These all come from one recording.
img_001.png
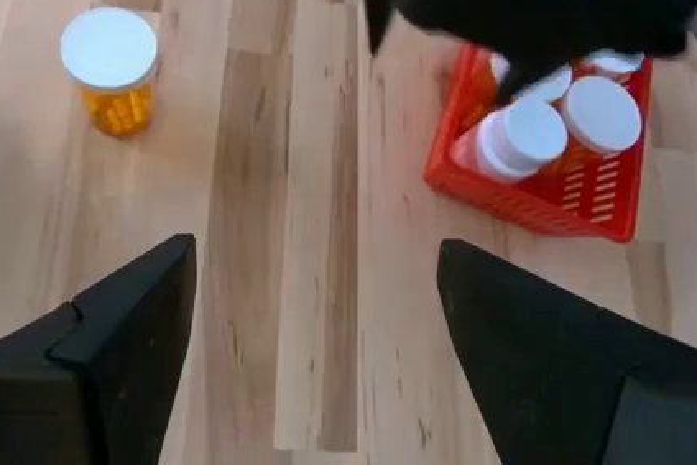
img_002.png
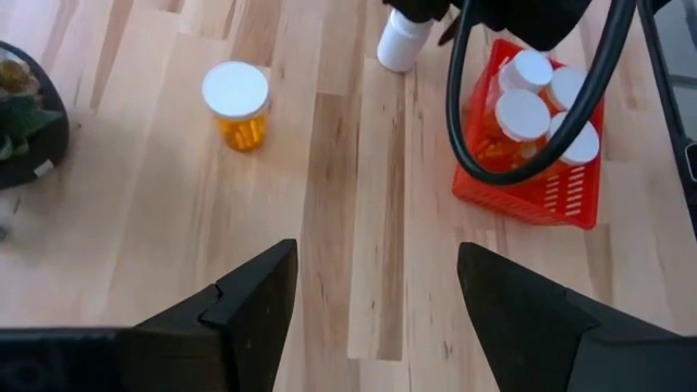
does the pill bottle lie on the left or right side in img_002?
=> Left
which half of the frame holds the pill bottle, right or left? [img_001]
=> Right
